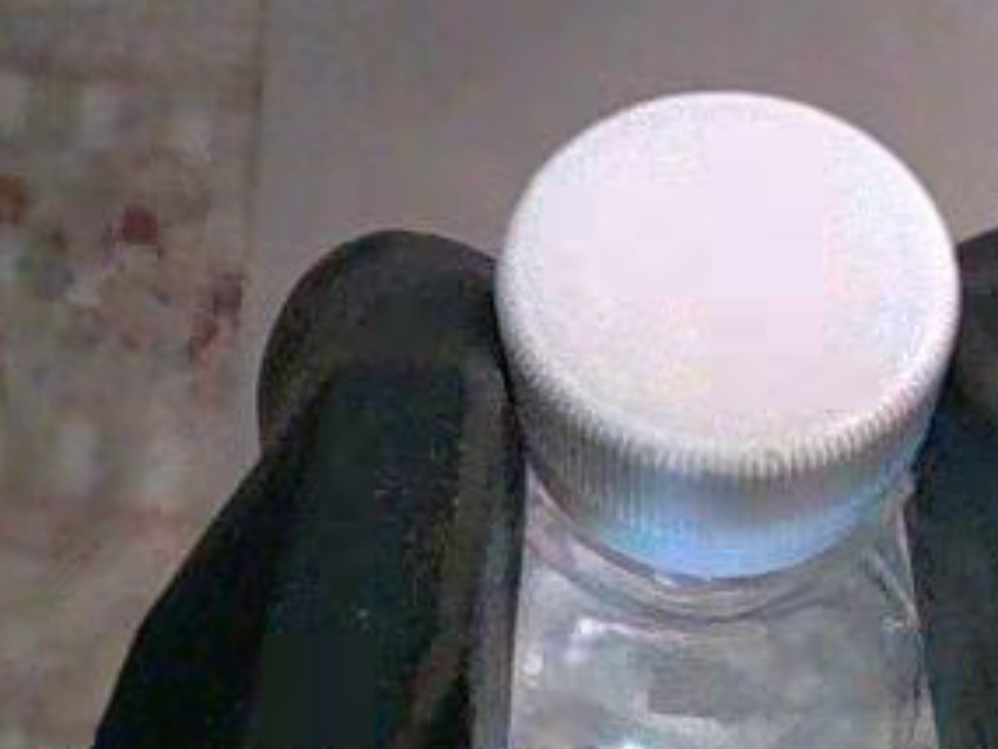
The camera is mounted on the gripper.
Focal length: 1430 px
Operator: Would you mind estimating how wide the white screw cap @ (726, 274) is?
A. 8.2 cm
B. 4.6 cm
C. 14.7 cm
D. 2.6 cm
Robot: D.
Operator: From the camera, how far is the white screw cap @ (726, 274)?
A. 14.0 cm
B. 5.1 cm
C. 8.4 cm
D. 3.1 cm
Robot: C.
